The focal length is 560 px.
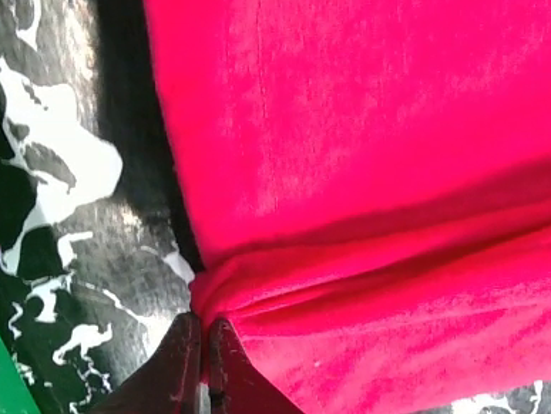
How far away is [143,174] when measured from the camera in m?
0.136

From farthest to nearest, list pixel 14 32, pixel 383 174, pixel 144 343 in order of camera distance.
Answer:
pixel 144 343
pixel 383 174
pixel 14 32

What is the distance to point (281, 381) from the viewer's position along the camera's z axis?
6.63 inches

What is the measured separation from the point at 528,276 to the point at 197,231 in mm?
88

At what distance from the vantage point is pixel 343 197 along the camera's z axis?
0.472 ft

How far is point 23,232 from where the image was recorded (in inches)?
5.47

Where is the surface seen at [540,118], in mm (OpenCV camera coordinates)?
(63, -21, 142)

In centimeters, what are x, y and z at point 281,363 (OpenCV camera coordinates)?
(0.2, 4.7, 16.4)

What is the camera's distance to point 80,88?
0.401ft

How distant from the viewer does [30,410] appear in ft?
0.567

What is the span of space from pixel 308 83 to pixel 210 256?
0.050 metres

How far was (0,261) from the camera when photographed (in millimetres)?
142

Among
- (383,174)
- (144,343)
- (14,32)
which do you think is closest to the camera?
(14,32)

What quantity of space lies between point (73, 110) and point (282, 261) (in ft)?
0.209

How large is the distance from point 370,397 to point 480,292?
2.05 inches

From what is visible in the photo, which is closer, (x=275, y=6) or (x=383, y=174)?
(x=275, y=6)

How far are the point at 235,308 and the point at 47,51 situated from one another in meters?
0.076

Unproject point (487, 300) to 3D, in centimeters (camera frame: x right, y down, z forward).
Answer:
(5.7, 2.6, 15.5)

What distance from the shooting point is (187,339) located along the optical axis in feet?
0.390

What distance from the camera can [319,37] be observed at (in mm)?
124

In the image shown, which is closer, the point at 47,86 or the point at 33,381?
the point at 47,86

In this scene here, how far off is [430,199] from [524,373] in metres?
0.076
